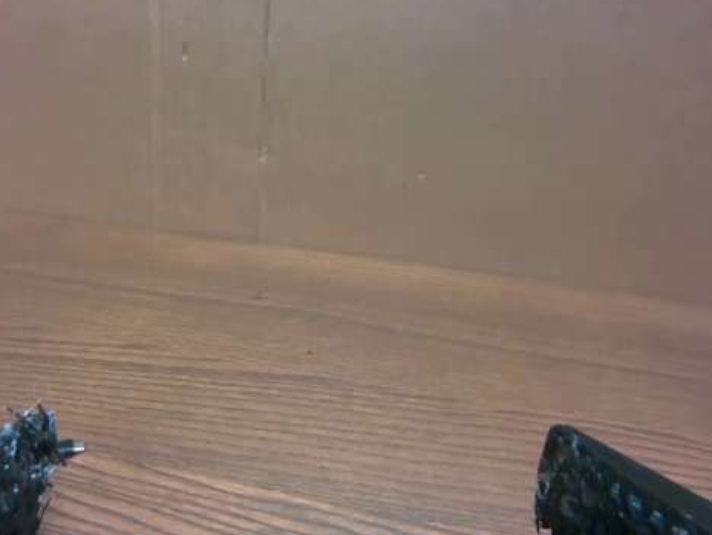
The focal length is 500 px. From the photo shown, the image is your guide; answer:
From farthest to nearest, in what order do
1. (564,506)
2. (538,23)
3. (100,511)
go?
(538,23)
(100,511)
(564,506)

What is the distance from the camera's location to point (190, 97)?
587 millimetres

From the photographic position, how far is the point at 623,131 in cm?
56.9

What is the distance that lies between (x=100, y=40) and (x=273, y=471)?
21.48 inches

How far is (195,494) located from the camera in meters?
0.29

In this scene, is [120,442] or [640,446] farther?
[640,446]

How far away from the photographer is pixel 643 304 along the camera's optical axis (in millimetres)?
608

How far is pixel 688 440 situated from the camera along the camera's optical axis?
1.305ft

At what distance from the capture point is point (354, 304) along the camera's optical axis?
0.53 m

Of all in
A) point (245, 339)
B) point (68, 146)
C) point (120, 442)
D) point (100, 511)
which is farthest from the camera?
point (68, 146)

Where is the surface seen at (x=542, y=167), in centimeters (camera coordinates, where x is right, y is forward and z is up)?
(21.0, 58.9, 11.3)

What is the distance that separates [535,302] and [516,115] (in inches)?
8.22

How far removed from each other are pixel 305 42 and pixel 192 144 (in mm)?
187

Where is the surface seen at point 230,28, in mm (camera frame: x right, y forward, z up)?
(-145, 556, 275)

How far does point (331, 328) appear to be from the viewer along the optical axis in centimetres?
47.7

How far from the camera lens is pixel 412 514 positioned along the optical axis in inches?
11.90

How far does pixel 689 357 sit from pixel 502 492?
11.54 inches

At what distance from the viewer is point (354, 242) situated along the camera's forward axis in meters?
0.64

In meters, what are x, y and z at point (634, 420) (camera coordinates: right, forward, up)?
(0.216, 0.412, -0.120)

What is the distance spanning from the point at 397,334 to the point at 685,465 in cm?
23.2

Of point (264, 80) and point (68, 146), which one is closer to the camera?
point (264, 80)

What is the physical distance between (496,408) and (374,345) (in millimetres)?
117
